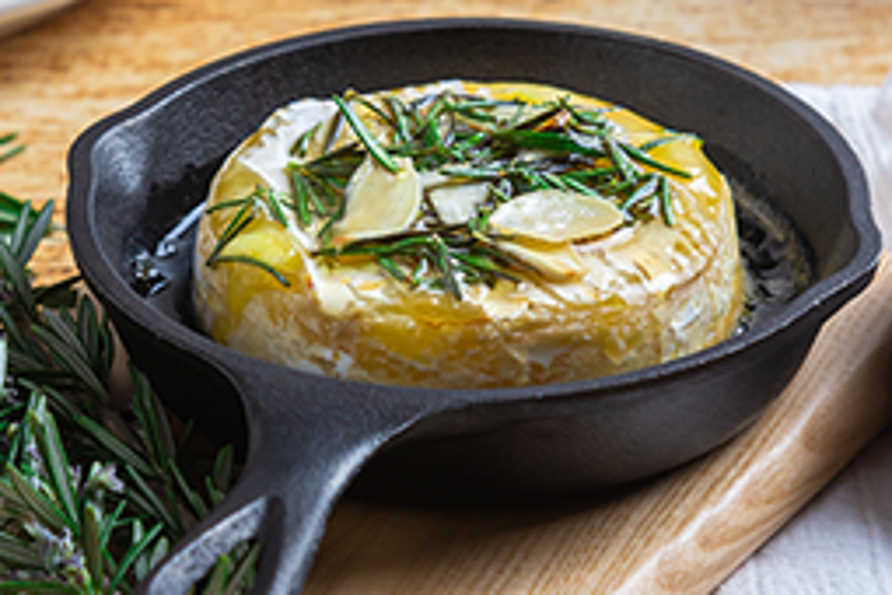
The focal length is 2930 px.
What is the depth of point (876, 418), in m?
0.601
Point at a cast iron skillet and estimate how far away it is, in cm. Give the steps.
Position in the image: (432, 425)
Opposite edges: (166, 397), (858, 166)
Span in pixels = sqrt((858 - 166)^2 + (397 - 166)^2) = 730 px
Physical span ≈ 13.6 cm
Distance from the camera = focal length * physical span / span in pixels = 2930 * 13.6 / 730 = 54.6 cm
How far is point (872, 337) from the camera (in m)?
0.605
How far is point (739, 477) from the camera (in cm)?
56.8
